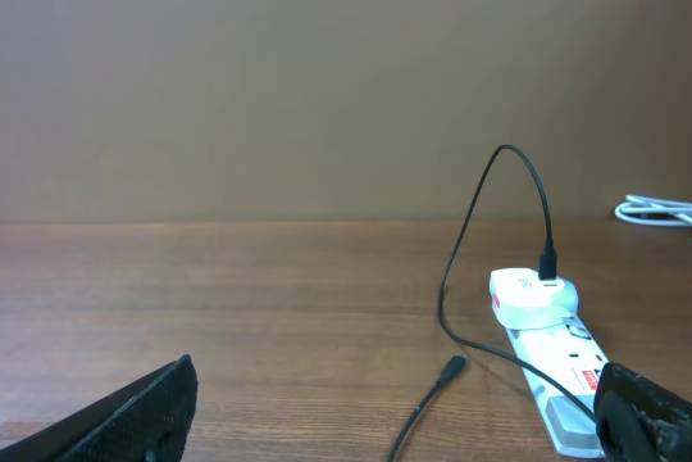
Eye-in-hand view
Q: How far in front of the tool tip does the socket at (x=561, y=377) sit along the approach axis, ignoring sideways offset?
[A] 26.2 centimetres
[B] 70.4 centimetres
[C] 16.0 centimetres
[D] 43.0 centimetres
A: C
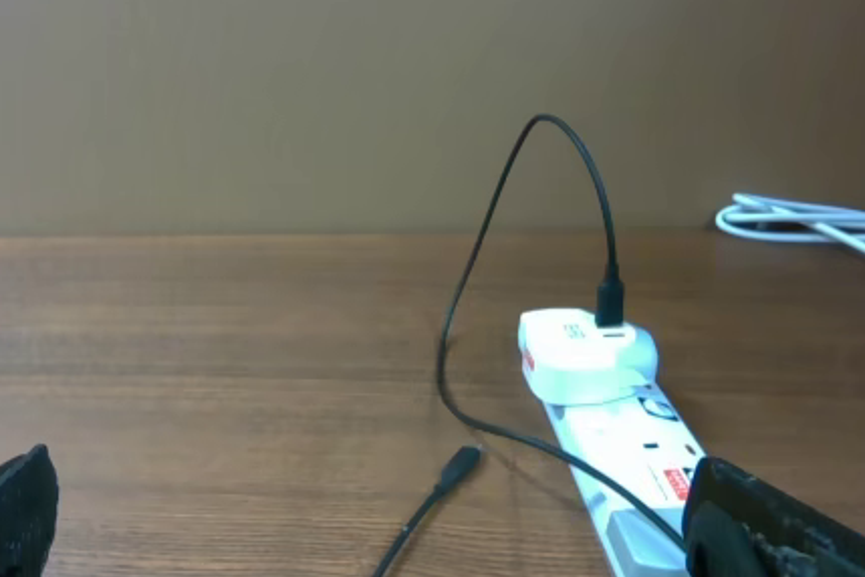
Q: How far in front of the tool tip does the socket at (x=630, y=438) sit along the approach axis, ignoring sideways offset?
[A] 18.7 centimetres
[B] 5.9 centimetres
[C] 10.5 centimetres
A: A
